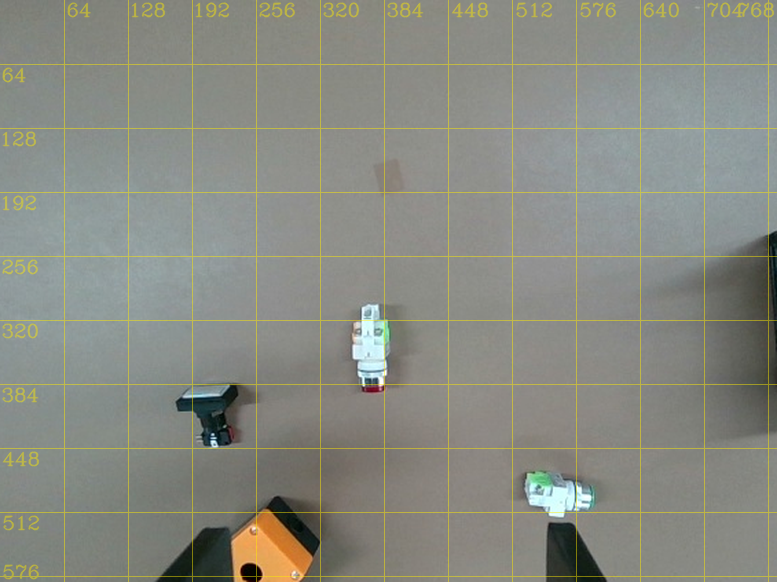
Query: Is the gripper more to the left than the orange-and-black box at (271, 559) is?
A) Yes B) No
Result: B) No
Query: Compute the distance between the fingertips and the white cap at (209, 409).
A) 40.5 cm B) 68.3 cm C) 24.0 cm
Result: A) 40.5 cm
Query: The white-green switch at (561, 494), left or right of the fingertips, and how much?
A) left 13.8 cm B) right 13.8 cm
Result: B) right 13.8 cm
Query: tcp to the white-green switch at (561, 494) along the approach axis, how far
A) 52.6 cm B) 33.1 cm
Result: B) 33.1 cm
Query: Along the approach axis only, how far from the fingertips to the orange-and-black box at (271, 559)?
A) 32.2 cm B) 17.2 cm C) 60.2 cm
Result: A) 32.2 cm
